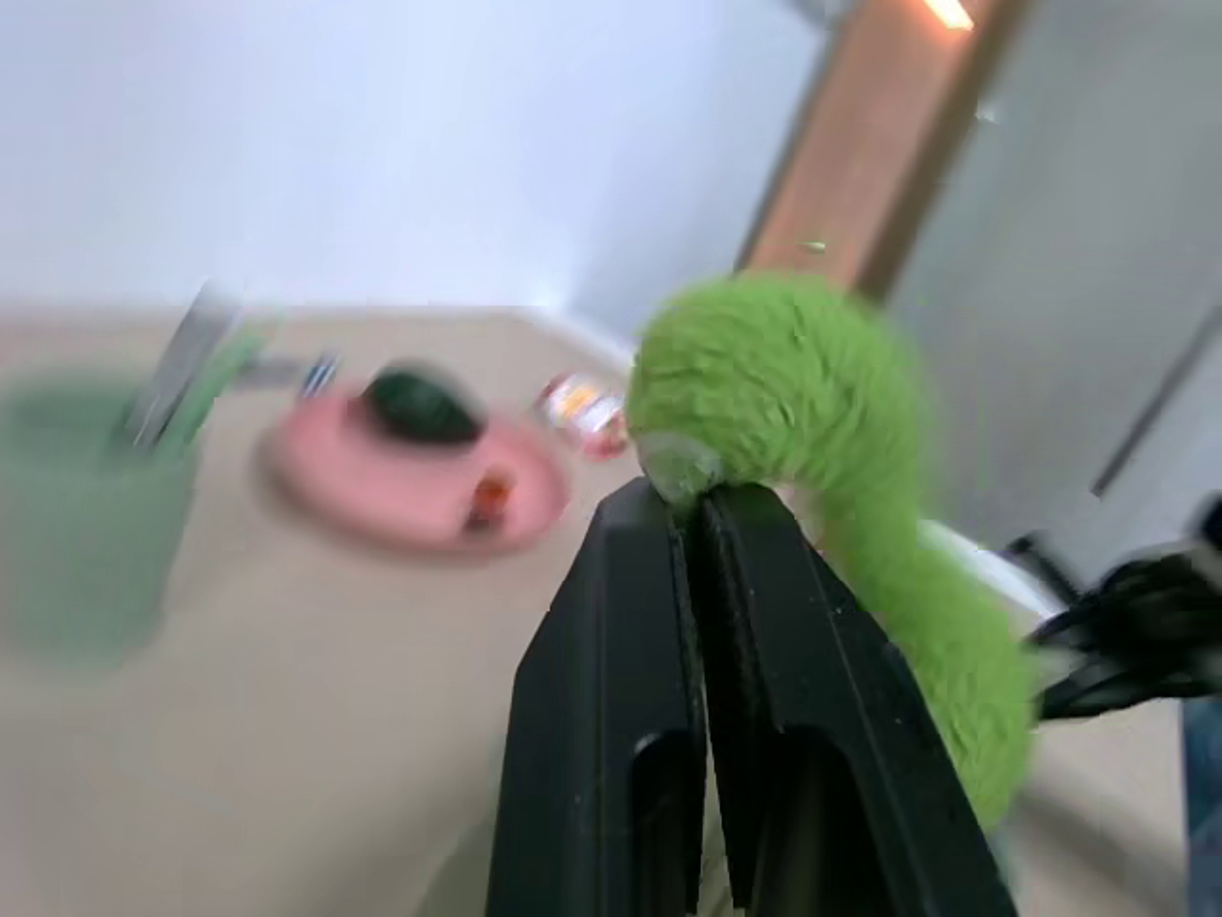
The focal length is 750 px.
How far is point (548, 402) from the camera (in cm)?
66.0
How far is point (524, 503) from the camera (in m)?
0.506
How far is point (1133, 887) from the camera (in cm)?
39.1
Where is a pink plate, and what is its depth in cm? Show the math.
Position in the image: (350, 488)
Opposite edges: (272, 451), (567, 500)
Size in pixels = sqrt((567 - 272)^2 + (500 - 451)^2) = 299 px
Real size: about 19.3 cm
Depth = focal length * real size / size in pixels = 750 * 19.3 / 299 = 48.4 cm
